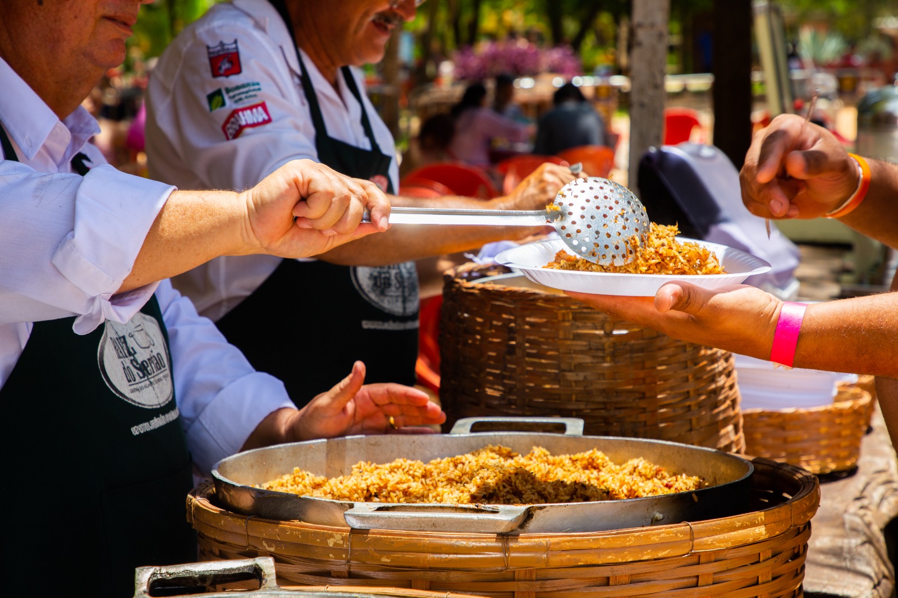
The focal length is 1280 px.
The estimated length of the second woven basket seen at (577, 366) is 0.4 m.
